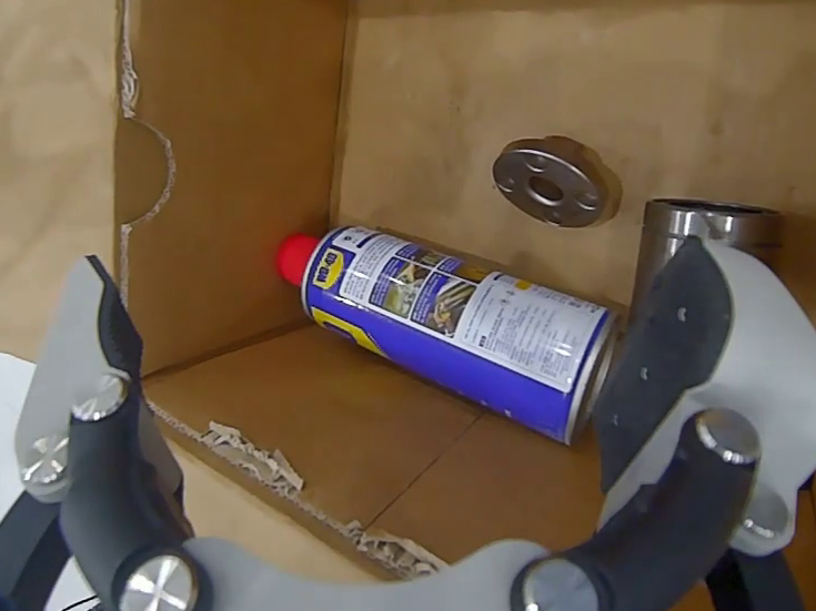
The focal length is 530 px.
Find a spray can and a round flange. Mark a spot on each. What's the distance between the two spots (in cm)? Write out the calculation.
Spray can: pixel (459, 329), depth ≈ 24.9 cm
Round flange: pixel (557, 181), depth ≈ 25.3 cm
Offset across the image ≈ 8.6 cm
Depth offset = 25.3 − 24.9 = 0.4 cm
Straight-line distance = √(offset across the image² + depth offset²) = √(8.6² + 0.4²) = 8.6 cm
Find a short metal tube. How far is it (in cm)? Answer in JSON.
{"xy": [715, 222], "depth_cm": 20.1}
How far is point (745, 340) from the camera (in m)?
0.074
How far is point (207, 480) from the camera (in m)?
0.222
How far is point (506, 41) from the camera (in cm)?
28.3
